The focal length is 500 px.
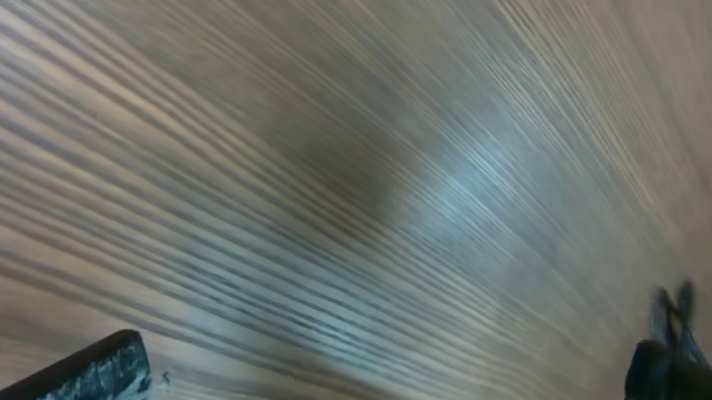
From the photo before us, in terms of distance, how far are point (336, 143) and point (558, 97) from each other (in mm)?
138

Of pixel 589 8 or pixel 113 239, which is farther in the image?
pixel 589 8

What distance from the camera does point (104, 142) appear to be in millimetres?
213

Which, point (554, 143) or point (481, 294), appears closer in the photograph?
point (554, 143)

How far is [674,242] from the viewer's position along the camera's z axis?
416 mm

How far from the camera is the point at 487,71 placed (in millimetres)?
260

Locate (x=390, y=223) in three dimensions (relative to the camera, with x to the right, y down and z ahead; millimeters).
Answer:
(21, 14, 290)

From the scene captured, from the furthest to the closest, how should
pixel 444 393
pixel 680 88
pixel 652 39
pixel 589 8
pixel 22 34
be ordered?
pixel 444 393 → pixel 680 88 → pixel 652 39 → pixel 589 8 → pixel 22 34

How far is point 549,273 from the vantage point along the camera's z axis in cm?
37.2

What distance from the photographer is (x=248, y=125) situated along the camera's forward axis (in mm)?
230

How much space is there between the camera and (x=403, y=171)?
274 mm

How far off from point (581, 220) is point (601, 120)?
0.266 ft

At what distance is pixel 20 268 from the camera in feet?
0.753

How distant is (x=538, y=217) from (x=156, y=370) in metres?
0.253

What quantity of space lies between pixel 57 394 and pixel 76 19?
0.158 m

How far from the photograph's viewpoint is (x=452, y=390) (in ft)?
1.333

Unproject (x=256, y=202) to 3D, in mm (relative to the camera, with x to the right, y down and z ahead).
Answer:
(-49, 1, 252)

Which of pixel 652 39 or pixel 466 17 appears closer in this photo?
pixel 466 17

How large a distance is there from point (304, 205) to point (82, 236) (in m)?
0.101

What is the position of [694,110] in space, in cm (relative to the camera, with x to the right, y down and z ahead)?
(24.2, -6.4, 33.6)

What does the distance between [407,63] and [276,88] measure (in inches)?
2.55

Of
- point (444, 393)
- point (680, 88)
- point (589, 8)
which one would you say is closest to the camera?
point (589, 8)

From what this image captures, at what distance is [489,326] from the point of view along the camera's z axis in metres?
0.379
